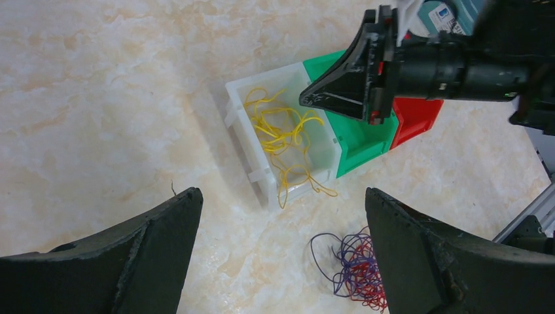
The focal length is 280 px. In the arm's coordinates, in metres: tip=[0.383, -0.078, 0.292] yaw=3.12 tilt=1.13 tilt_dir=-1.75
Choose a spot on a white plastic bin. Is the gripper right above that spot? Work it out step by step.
White plastic bin: pixel (288, 78)
Where the gripper would land: (221, 213)
Error right in the picture ≈ 0.077 m
Error up in the picture ≈ 0.192 m
Picture right, in the arm's axes = (cos(yaw), sin(yaw)) = (cos(3.12), sin(3.12)) = (-1.000, 0.022)
Picture up, in the arm's axes = (-sin(yaw), cos(yaw)) = (-0.022, -1.000)
Move = error right * picture right + error up * picture up = 0.077 * (-1.000, 0.022) + 0.192 * (-0.022, -1.000) = (-0.081, -0.190) m
New position = tip + move = (0.383, -0.078) + (-0.081, -0.190) = (0.302, -0.268) m
Distance to move = sqrt((-0.081)^2 + (-0.190)^2) = 0.207 m
Lined up (within 0.02 m)? 0.207 >= 0.02, so no
